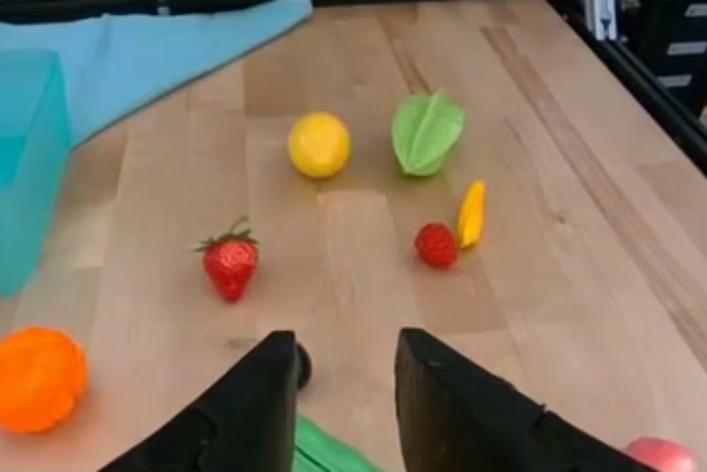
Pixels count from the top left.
Assuming they are the same real size, which would fill less of this camera's frame, the lemon or the orange ball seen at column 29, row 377?
A) the orange ball
B) the lemon
-> B)
Of the lemon and the orange ball, how many sit further left in the photo than the orange ball: one or none?
A) none
B) one
-> A)
If the robot exchanged the positions of the orange ball and the lemon, would the orange ball appear on the left or right of the lemon?
A) right
B) left
-> A)
If a depth map placed the lemon at the distance where the orange ball really is, would the mapped distance for the lemon be too low or too high?
A) too high
B) too low
-> B)
